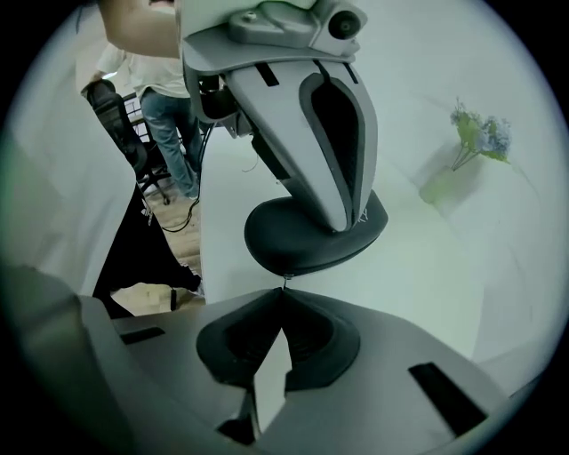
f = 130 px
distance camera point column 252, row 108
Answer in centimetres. Approximately 5.4 centimetres.
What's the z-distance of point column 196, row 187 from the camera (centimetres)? Approximately 101.0 centimetres.
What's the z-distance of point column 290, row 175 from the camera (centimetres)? Approximately 8.1 centimetres.
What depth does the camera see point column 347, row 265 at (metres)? Approximately 0.150 metres.
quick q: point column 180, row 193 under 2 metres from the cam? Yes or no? Yes.
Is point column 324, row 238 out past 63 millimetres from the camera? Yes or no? Yes.
